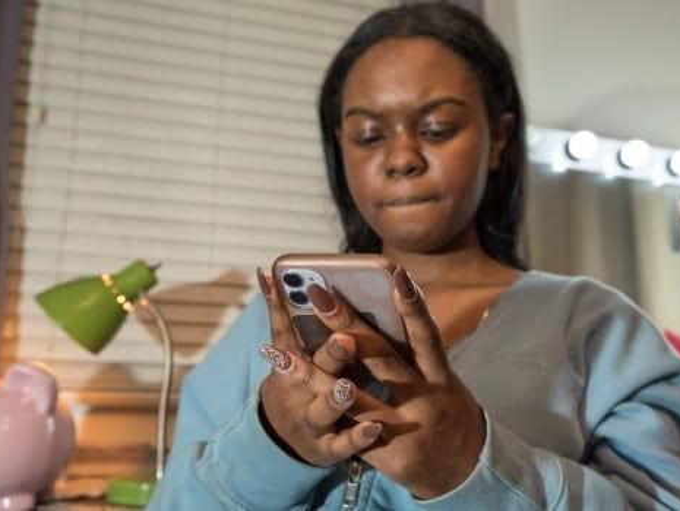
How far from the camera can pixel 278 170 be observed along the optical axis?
150 centimetres

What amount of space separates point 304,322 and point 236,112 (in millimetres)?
1094

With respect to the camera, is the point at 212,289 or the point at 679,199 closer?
the point at 212,289

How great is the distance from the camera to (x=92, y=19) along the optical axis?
1415 mm

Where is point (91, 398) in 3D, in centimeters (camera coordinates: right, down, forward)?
(-41, 23, 127)

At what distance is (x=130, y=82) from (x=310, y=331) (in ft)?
3.60

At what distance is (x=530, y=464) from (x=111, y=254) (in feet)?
3.45

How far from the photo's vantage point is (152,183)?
1406 millimetres

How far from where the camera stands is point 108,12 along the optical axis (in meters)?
1.43

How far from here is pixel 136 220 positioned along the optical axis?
4.57 feet

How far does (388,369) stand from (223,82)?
116 centimetres

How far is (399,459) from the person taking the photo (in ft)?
1.38

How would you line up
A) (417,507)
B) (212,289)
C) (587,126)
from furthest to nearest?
1. (587,126)
2. (212,289)
3. (417,507)

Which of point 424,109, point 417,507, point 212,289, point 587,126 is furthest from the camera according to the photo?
point 587,126

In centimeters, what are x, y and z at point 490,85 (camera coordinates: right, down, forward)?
(14, -16, 70)

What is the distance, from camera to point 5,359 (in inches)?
50.4

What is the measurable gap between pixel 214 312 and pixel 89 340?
307mm

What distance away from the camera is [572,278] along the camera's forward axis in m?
0.67

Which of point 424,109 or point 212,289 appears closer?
point 424,109

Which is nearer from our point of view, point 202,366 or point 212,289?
point 202,366

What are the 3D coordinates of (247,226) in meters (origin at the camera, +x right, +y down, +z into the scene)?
(-0.17, -0.06, 1.46)

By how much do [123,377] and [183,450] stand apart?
31.1 inches

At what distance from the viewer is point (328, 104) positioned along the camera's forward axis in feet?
2.62
